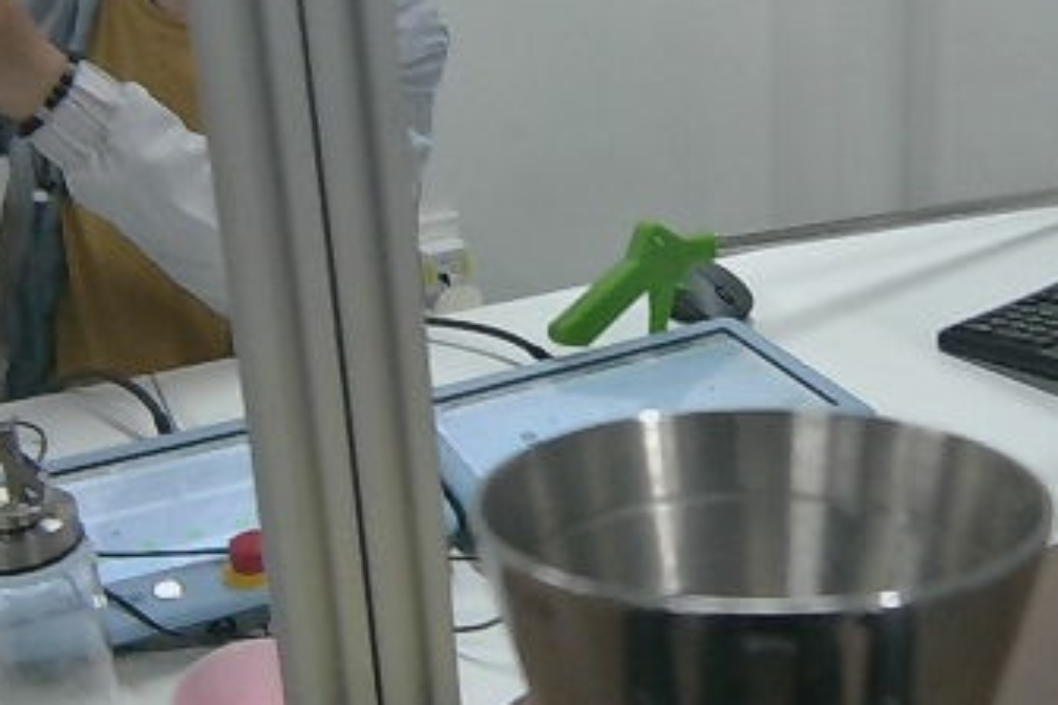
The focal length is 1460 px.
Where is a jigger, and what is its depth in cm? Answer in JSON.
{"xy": [760, 602], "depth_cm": 13.4}
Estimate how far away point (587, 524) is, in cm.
17.4
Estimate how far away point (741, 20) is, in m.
2.842
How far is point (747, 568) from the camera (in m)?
0.177
